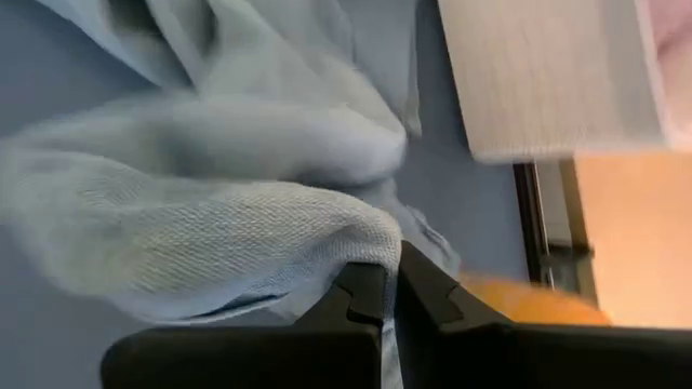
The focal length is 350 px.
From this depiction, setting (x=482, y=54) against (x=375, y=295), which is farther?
(x=482, y=54)

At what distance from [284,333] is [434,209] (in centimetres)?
43.2

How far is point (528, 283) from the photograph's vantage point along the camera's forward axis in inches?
19.93

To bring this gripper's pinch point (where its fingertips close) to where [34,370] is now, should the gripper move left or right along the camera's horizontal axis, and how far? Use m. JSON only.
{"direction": "left", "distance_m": 0.261}

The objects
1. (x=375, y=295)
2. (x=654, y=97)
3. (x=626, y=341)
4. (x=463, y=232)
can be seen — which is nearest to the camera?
(x=626, y=341)

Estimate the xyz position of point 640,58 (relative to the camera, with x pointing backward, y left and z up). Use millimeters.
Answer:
(-246, -209, 98)

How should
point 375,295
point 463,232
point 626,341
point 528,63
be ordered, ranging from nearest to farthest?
point 626,341 < point 375,295 < point 528,63 < point 463,232

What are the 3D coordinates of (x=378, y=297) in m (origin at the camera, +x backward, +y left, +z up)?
(-0.069, -0.006, -0.020)

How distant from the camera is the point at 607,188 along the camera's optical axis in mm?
578

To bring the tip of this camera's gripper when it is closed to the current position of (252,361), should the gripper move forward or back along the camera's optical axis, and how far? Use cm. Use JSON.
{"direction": "back", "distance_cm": 7.4}

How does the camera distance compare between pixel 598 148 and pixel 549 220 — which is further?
pixel 549 220

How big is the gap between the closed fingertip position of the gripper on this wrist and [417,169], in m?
0.349

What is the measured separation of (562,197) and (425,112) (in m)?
0.269

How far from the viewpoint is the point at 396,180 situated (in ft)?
1.411

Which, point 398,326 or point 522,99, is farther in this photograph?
point 522,99

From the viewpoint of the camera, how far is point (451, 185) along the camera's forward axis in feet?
1.527

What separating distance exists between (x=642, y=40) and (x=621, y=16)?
0.024m

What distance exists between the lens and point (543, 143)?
35.1cm

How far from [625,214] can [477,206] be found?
320mm

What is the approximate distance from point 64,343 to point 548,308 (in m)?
0.420

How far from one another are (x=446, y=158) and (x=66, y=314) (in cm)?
43.2

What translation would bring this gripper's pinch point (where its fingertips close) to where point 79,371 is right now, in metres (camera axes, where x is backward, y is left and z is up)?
(-0.179, 0.233, -0.127)

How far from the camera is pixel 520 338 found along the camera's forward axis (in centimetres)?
3.6

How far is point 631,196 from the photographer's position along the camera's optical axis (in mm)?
605

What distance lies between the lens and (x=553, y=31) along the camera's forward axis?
0.305 metres

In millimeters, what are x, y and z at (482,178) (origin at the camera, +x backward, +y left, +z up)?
(-488, -189, 24)

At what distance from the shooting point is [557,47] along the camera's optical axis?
0.306 meters
